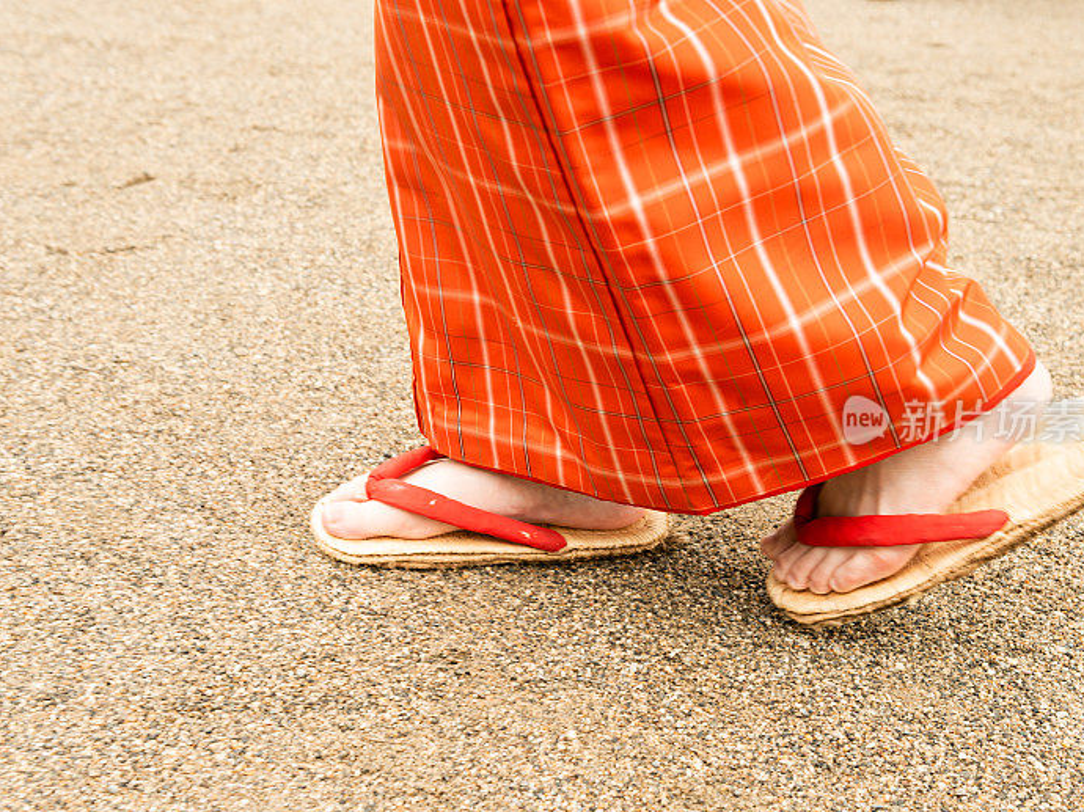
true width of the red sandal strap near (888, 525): 0.7 inches
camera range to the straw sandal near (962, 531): 42.2 inches
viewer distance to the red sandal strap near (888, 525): 42.6 inches
